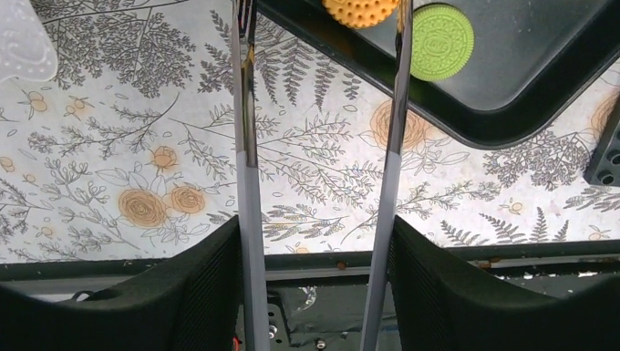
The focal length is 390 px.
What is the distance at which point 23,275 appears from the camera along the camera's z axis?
1.251ft

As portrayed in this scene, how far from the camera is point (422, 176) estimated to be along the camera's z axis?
28.6 centimetres

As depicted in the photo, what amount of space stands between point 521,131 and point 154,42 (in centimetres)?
23.8

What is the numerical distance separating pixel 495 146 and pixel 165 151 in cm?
23.0

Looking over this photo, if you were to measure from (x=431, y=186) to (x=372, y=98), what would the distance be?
0.084 metres

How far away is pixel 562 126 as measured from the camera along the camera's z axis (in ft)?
0.842

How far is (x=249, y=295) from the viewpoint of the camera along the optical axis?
0.413 ft

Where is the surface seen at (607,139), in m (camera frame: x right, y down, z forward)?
(0.198, -0.024, 0.250)

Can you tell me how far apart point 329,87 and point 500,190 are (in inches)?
5.89

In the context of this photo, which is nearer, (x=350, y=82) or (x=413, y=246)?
(x=413, y=246)

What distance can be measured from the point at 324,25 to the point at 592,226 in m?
0.258

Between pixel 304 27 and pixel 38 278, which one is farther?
pixel 38 278

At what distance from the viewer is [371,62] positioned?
230 mm

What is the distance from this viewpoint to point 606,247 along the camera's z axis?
1.012ft

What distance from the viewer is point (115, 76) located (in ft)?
0.872

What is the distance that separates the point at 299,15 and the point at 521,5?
12.9 centimetres

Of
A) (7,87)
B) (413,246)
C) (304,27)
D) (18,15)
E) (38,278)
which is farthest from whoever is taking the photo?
(38,278)

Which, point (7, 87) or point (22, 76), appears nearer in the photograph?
point (22, 76)

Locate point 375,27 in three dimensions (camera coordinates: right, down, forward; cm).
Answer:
(3.9, -8.9, 23.2)

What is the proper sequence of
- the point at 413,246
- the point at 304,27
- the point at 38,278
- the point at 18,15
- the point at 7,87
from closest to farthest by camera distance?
the point at 413,246 → the point at 304,27 → the point at 18,15 → the point at 7,87 → the point at 38,278

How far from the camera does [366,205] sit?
0.304m

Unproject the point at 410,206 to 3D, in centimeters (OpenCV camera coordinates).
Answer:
(7.8, 2.4, 30.1)

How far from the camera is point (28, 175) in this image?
0.316m
